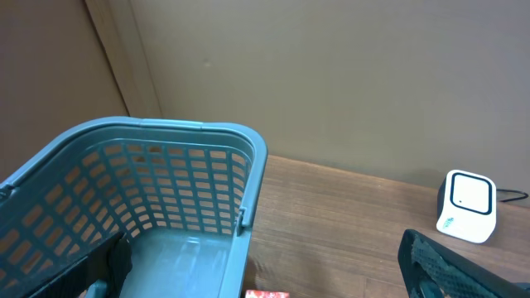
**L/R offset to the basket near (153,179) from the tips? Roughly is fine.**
The TCP must translate sideways to align with the basket near (153,179), by 19 centimetres to the left.

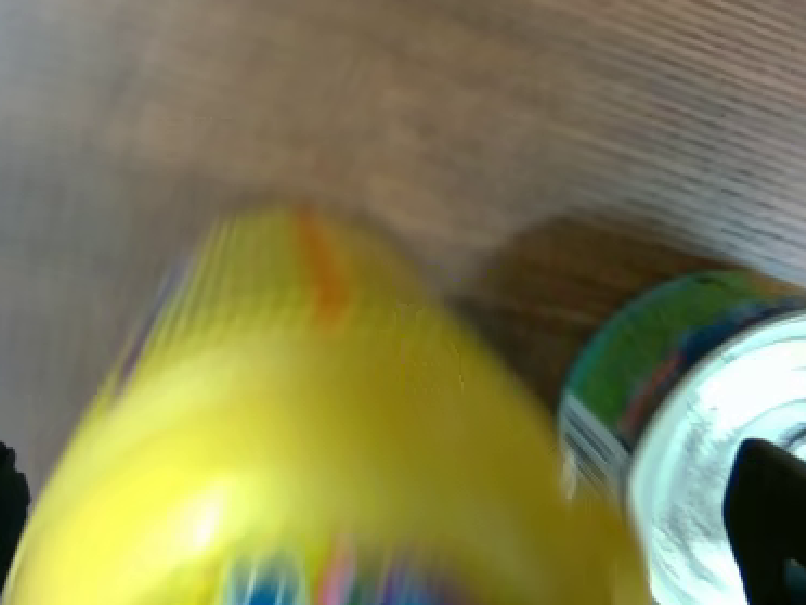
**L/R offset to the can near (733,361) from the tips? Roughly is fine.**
The TCP must translate sideways to align with the can near (733,361), by 7 centimetres to the right.

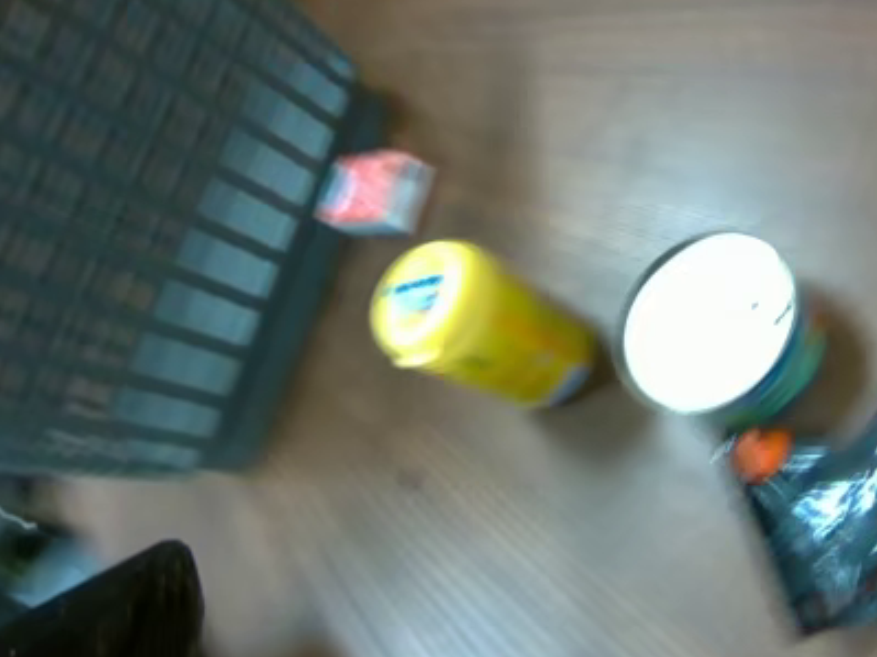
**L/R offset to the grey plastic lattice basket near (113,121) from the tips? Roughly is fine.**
The TCP must translate sideways to align with the grey plastic lattice basket near (113,121), by 25 centimetres to the left.

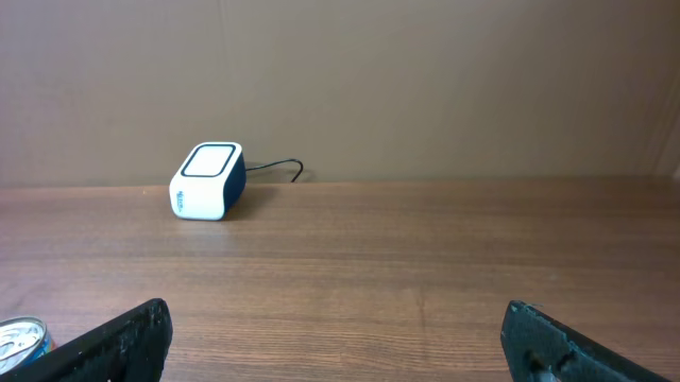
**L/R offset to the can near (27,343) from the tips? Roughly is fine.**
The TCP must translate sideways to align with the can near (27,343), by 26 centimetres to the left.

